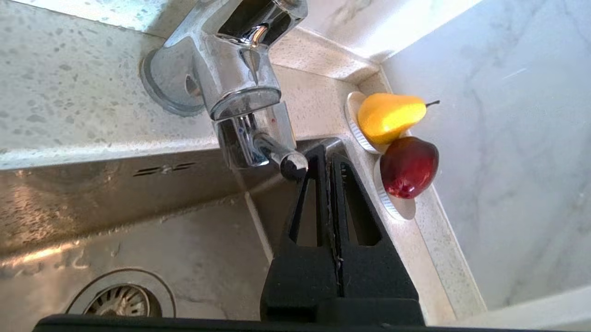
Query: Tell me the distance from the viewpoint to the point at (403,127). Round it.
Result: By my estimate, the point at (403,127) is 48 cm from the camera.
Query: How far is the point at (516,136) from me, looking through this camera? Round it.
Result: The point at (516,136) appears at a camera distance of 45 cm.
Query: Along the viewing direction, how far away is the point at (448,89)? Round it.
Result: By my estimate, the point at (448,89) is 50 cm from the camera.
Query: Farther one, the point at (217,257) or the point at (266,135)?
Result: Between the point at (217,257) and the point at (266,135), the greater distance from the camera belongs to the point at (217,257).
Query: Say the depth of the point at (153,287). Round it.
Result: The estimated depth of the point at (153,287) from the camera is 37 cm.
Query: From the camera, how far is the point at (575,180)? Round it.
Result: From where the picture was taken, the point at (575,180) is about 42 cm away.
